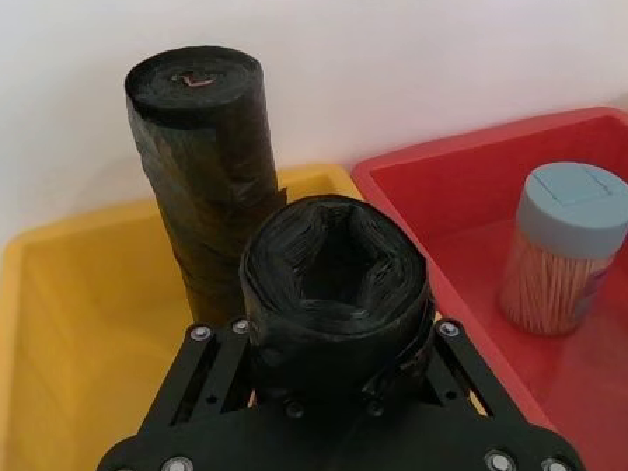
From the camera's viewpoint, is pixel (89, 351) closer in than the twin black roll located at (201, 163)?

nope

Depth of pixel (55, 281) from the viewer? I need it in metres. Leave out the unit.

0.283

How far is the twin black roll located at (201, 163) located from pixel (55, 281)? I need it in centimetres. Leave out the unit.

15.0

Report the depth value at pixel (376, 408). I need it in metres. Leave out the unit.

0.116

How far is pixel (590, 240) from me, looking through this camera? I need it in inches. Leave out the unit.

10.3

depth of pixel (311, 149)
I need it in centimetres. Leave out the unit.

31.3

